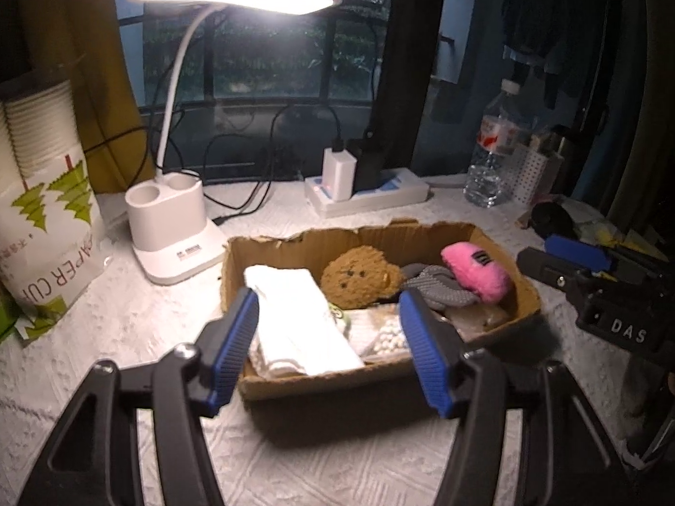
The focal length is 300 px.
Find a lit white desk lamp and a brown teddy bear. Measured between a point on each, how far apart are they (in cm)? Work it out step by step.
Lit white desk lamp: at (174, 228), depth: about 29.1 cm
Brown teddy bear: at (358, 278), depth: about 24.8 cm
Difference across the image: about 19.6 cm
Depth difference = 29.1 - 24.8 = 4.3 cm
Total distance = sqrt(difference across the image^2 + depth difference^2) = sqrt(19.6^2 + 4.3^2) = 20.1 cm
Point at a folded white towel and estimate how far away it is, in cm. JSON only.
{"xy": [300, 319], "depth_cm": 20.5}
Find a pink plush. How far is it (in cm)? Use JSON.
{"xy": [474, 274], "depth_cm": 23.3}
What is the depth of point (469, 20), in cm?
156.4
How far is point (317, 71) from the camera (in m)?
0.466
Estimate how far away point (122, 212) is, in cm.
34.0
